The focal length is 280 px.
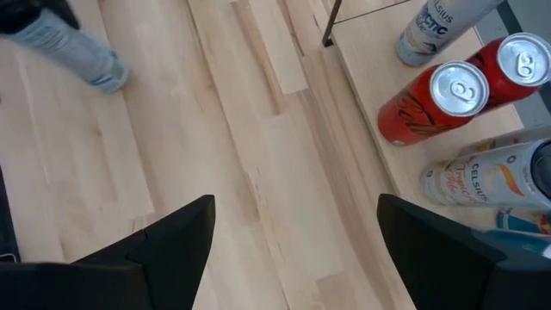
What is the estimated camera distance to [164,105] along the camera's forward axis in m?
0.422

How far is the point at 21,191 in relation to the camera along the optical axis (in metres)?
0.399

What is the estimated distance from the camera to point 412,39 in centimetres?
35.1

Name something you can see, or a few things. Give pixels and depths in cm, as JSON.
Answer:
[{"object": "can", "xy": [82, 52], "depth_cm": 32.7}]

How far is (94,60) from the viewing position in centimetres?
35.0

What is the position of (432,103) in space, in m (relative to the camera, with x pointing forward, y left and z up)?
(0.256, -0.147, 0.049)

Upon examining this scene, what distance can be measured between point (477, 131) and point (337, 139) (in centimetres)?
18.9

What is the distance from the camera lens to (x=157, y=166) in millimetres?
408

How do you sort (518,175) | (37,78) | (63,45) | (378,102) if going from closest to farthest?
(518,175) < (63,45) < (378,102) < (37,78)

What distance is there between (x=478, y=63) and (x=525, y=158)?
112 mm

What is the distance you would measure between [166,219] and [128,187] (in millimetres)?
367

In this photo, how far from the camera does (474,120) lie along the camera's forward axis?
38.1 centimetres

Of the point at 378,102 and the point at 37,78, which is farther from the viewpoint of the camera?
the point at 37,78

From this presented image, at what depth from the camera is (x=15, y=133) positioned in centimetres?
41.2

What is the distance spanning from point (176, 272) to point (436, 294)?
0.070m

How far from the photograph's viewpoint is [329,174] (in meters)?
0.411

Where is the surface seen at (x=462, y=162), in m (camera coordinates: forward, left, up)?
(0.296, -0.203, -0.006)
